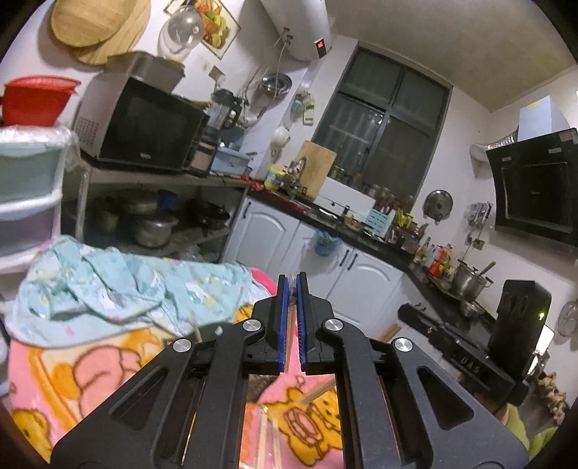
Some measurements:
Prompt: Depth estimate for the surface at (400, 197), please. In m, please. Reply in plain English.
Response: From the viewpoint of this photo, the surface at (400, 197) is 1.88 m away.

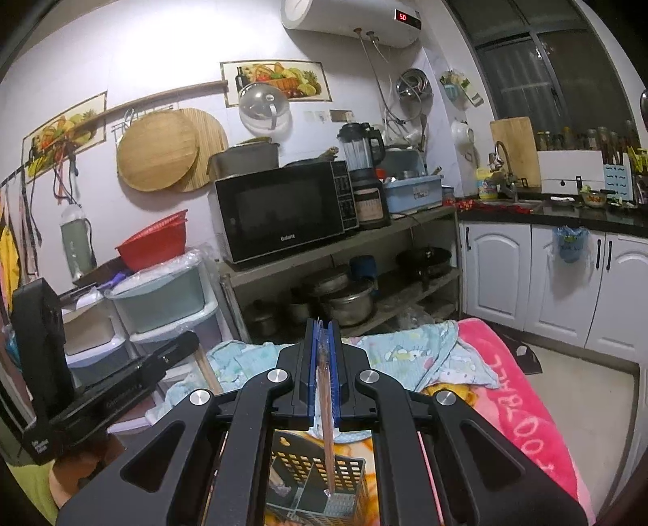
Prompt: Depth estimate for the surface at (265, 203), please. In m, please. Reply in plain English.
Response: From the viewpoint of this photo, the surface at (265, 203) is 0.72 m away.

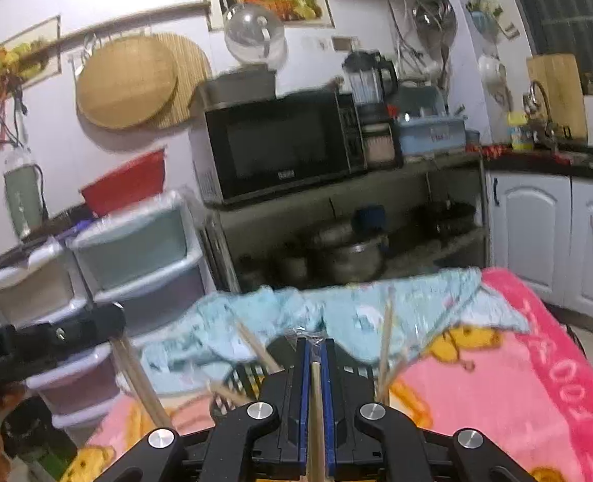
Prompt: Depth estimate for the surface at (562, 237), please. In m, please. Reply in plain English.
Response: From the viewpoint of this photo, the surface at (562, 237) is 0.95 m away.

